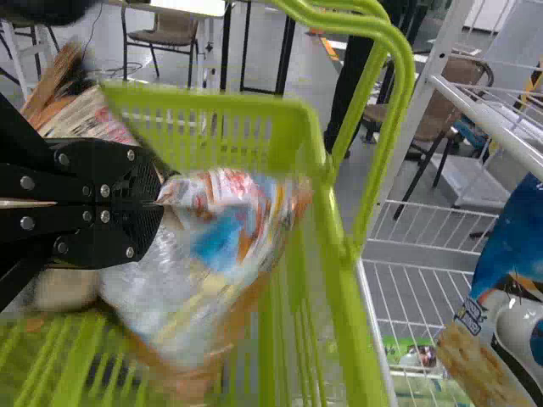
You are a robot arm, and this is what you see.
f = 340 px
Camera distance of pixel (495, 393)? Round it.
33 cm
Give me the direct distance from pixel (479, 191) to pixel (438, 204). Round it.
27 cm
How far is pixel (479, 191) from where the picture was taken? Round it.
197 cm
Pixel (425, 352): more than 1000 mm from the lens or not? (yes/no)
no
